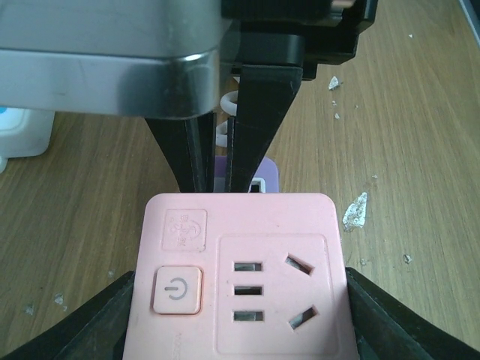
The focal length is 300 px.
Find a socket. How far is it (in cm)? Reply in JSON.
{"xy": [241, 280], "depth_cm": 8.0}
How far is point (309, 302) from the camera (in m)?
0.077
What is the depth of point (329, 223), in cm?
8.7
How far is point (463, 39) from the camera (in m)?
0.273
